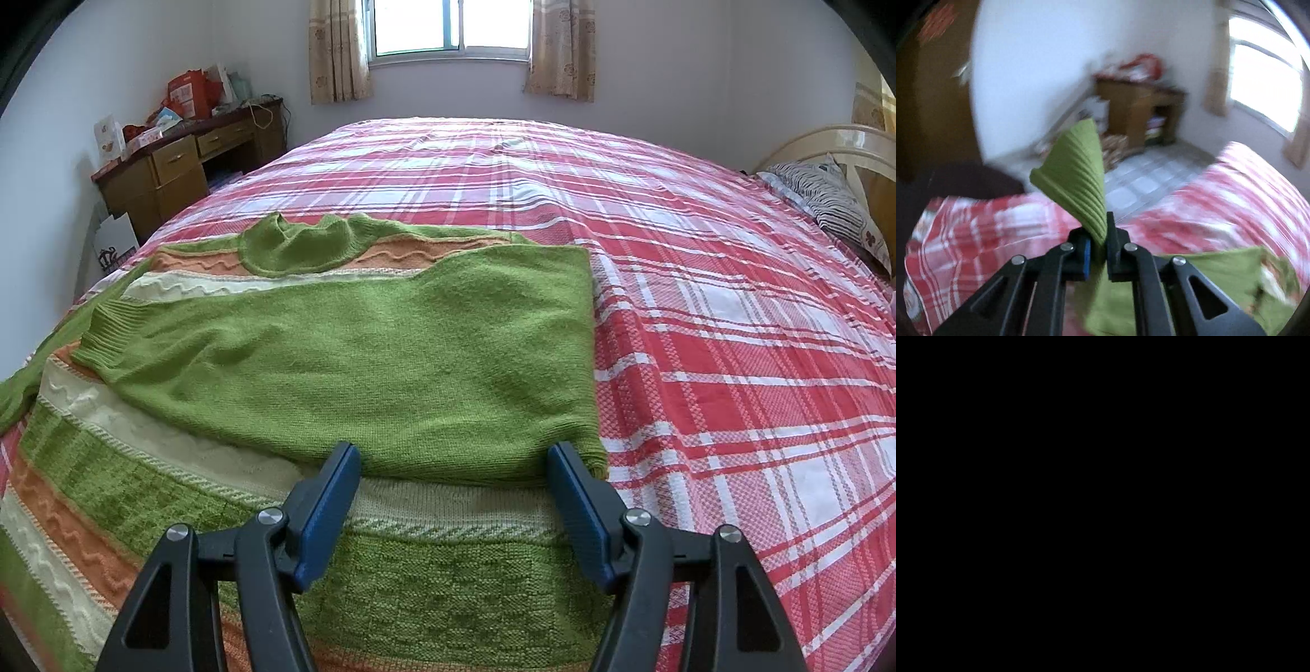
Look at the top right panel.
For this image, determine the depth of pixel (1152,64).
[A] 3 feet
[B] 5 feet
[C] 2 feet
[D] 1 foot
B

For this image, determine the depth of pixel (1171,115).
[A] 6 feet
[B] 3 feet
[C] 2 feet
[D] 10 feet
A

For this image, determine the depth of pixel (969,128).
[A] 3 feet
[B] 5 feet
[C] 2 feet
A

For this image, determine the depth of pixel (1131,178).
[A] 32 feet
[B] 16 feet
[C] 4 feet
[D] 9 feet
C

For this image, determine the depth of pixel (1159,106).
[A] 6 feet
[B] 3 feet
A

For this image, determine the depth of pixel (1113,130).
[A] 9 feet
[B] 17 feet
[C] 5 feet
C

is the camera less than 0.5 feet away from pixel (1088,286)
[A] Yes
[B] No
A

